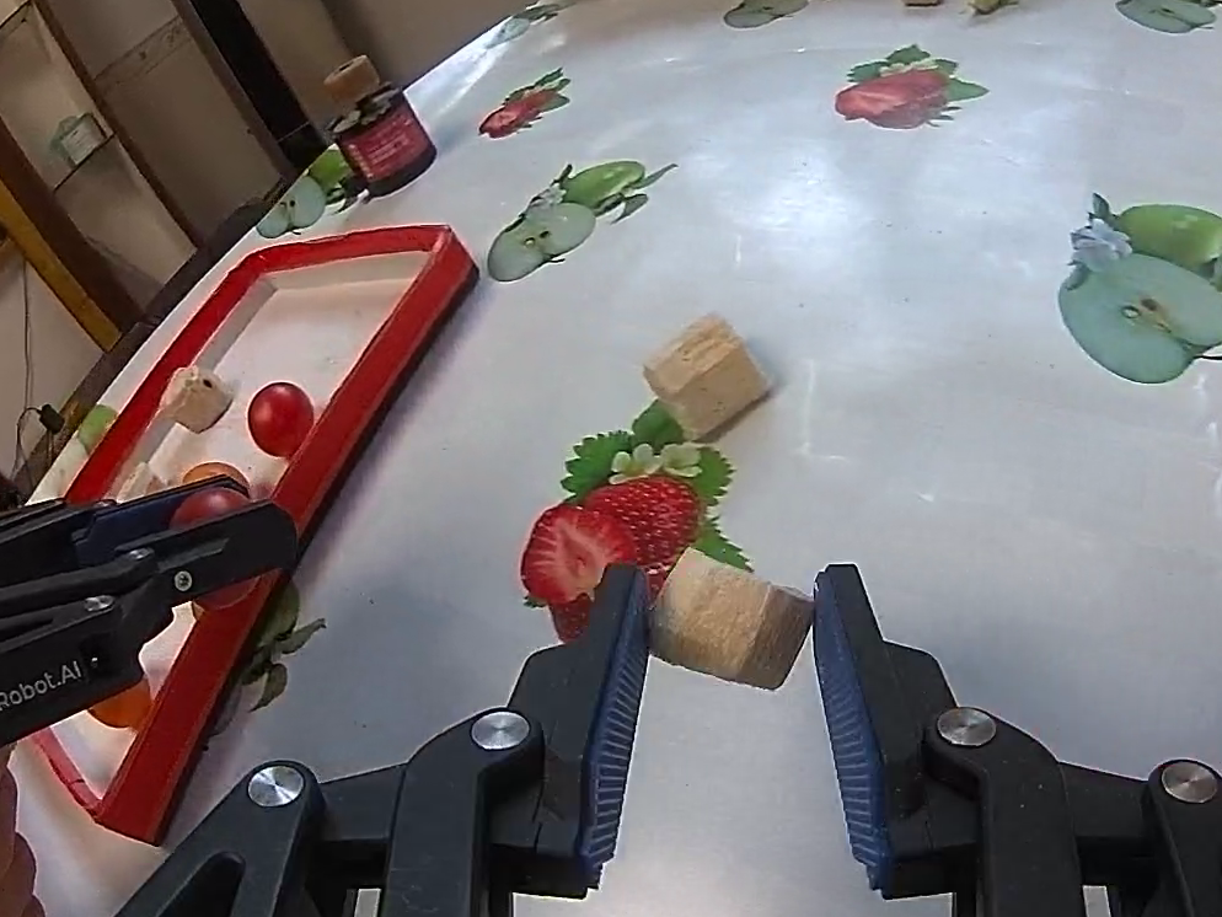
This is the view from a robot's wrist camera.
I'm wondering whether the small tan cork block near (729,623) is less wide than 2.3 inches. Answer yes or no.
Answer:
Yes.
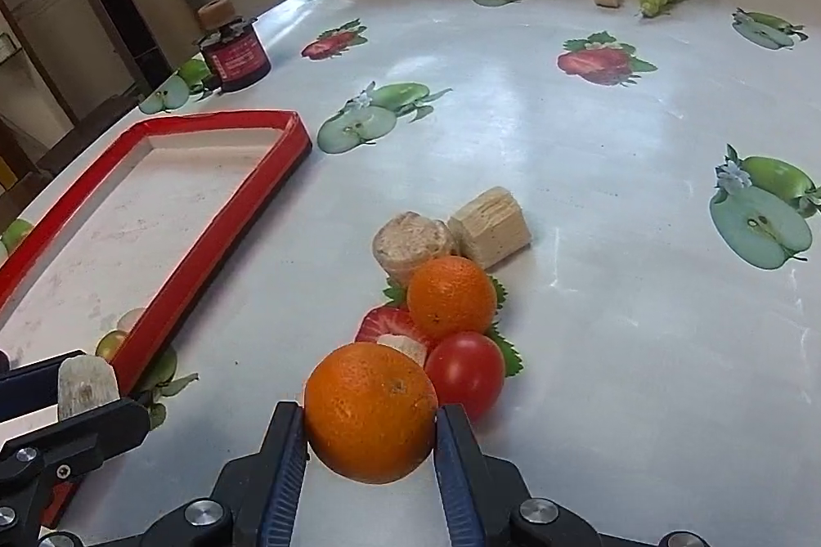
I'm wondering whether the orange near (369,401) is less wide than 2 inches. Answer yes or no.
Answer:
Yes.
